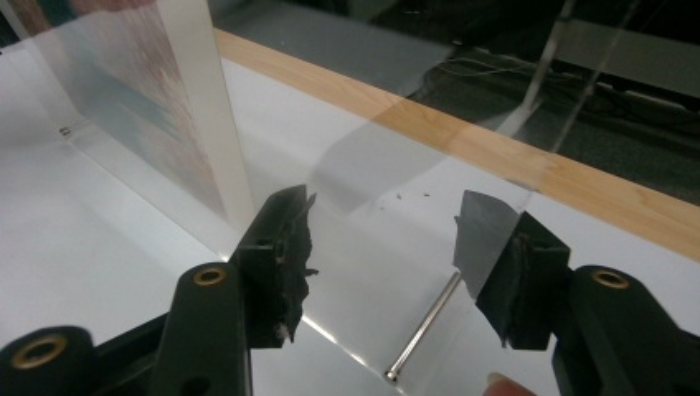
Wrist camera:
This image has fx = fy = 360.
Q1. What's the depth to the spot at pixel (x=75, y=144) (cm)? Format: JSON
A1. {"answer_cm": 29.8}

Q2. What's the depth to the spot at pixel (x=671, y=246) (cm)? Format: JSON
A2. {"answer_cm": 26.2}

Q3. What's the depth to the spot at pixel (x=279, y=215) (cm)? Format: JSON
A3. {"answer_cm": 9.2}

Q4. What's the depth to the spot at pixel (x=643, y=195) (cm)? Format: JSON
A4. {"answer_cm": 30.1}

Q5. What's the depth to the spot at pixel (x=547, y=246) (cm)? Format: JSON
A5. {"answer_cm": 7.6}

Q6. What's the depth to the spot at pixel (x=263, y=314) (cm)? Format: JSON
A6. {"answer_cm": 8.1}

